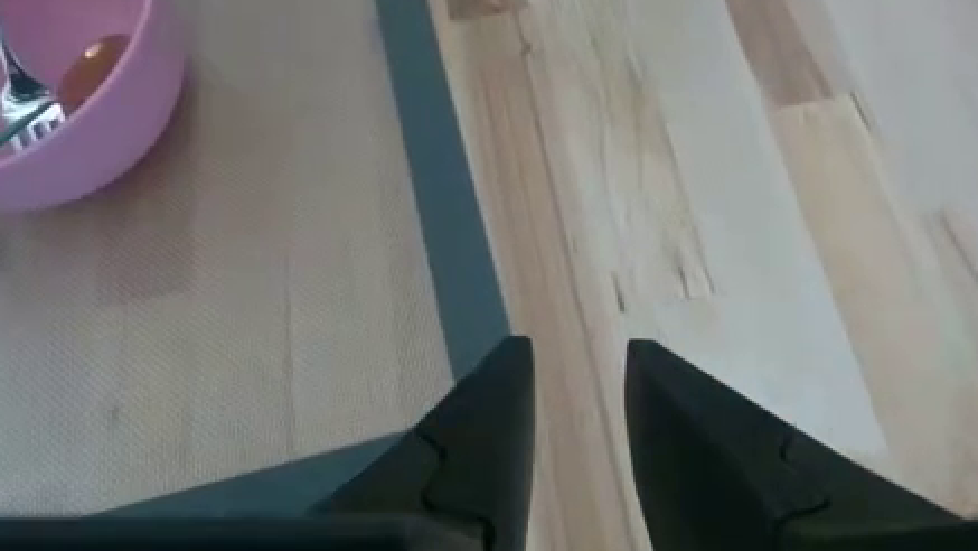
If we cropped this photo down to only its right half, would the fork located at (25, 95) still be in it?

No.

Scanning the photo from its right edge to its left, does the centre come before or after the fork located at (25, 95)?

Before.

